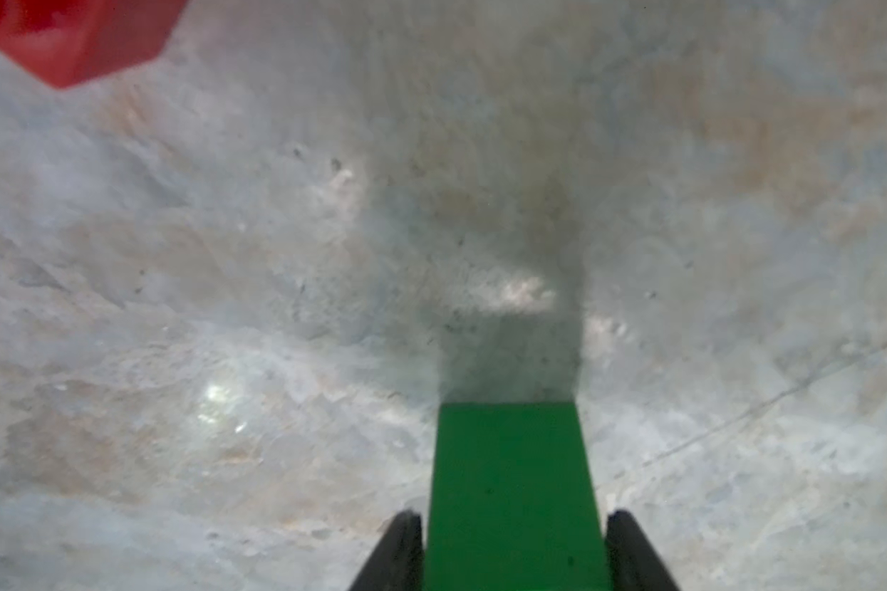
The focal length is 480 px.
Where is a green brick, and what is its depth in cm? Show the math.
Position in the image: (515, 573)
Edge pixels: (427, 539), (602, 539)
Size in the image = 602 - 427 = 175 px
True size ≈ 3.0 cm
Distance from the camera = focal length × true size / size in the image = 480 × 3.0 / 175 = 8.2 cm
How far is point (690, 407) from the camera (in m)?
0.113
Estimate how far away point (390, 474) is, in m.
0.119
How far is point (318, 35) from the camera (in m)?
0.071
